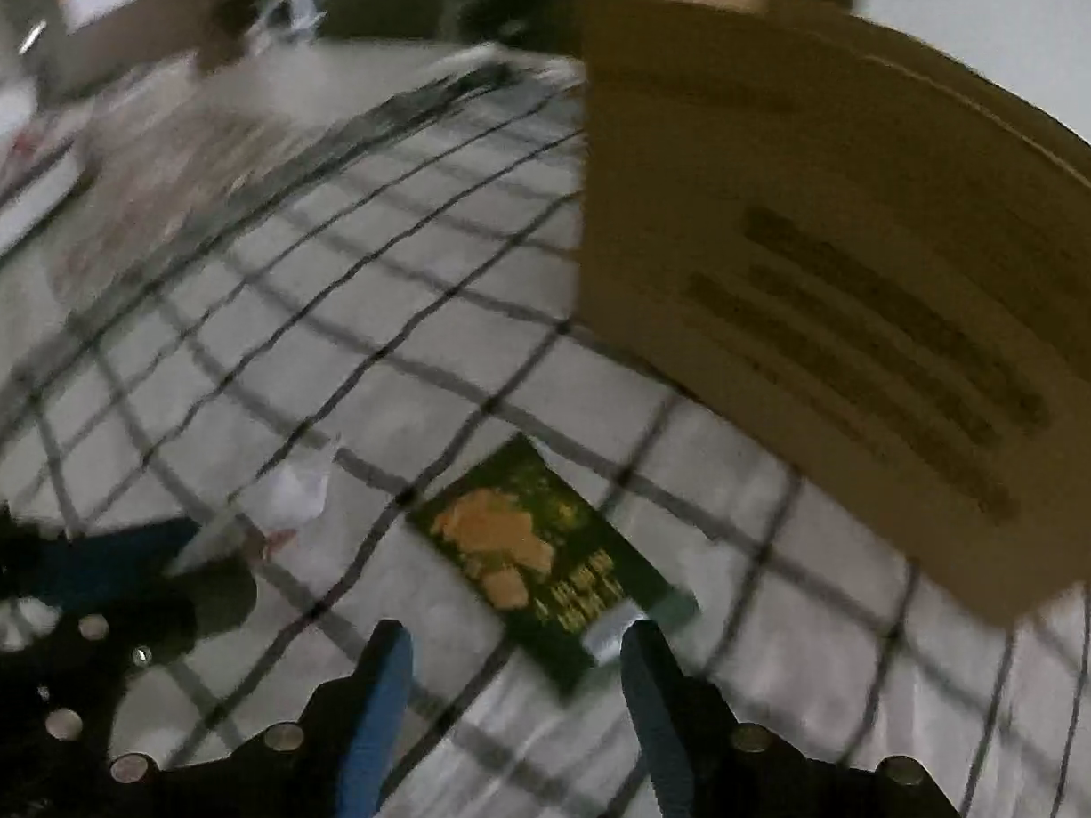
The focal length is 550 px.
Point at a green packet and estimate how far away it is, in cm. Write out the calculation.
Position in the image: (550, 564)
Edge pixels: (498, 613), (602, 516)
Size in pixels = sqrt((602 - 498)**2 + (613 - 516)**2) = 142 px
True size ~ 4.5 cm
Distance from the camera = focal length * true size / size in pixels = 550 * 4.5 / 142 = 17.4 cm
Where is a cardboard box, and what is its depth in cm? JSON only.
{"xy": [916, 287], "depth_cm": 10.7}
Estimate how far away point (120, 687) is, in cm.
8.0
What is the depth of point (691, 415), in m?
0.207
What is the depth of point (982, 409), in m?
0.109
